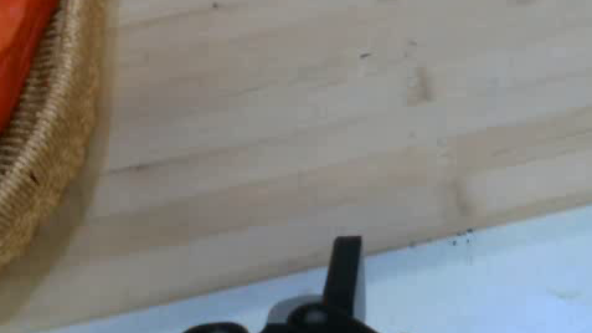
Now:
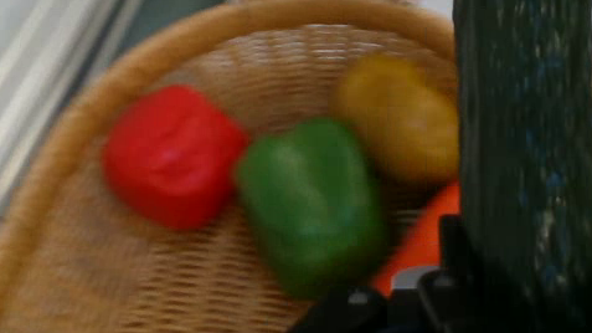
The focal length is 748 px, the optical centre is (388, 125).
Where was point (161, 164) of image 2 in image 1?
out of view
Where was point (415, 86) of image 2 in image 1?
out of view
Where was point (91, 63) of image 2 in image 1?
out of view
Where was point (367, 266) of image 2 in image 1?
out of view
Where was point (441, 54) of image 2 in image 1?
out of view
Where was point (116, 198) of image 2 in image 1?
out of view
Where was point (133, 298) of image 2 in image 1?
out of view
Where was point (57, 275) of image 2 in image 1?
out of view
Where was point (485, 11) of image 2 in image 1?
out of view
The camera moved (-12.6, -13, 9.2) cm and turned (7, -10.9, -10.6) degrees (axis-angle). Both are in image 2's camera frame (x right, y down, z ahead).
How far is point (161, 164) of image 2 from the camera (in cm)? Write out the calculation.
In image 1: out of view, so can't triangulate
Estimated depth ≈ 38.9 cm
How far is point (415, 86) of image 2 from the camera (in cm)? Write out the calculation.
In image 1: out of view, so can't triangulate
Estimated depth ≈ 40.1 cm
